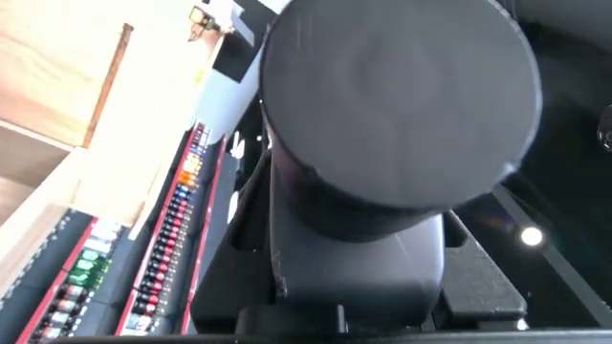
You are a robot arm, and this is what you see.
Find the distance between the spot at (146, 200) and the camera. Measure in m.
0.773 meters
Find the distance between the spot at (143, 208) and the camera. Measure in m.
0.779 meters
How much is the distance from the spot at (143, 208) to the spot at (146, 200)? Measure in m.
0.025 meters
